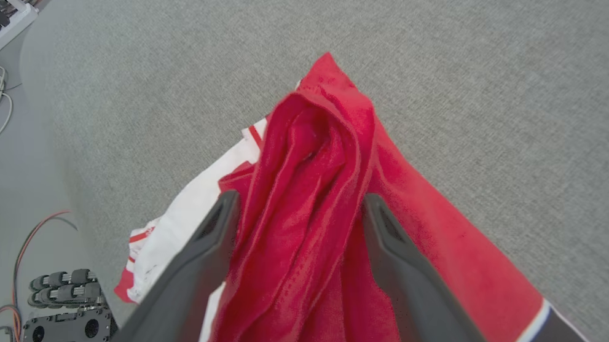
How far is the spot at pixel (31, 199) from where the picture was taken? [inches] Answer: 32.3 inches from the camera.
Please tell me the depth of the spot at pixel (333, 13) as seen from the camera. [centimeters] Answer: 21.4 centimeters.
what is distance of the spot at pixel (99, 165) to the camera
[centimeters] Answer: Its depth is about 24.8 centimeters.
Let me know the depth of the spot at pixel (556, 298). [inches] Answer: That's 5.1 inches.
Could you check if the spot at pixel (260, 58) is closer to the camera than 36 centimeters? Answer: Yes.
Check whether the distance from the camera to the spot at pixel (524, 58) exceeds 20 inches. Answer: No.
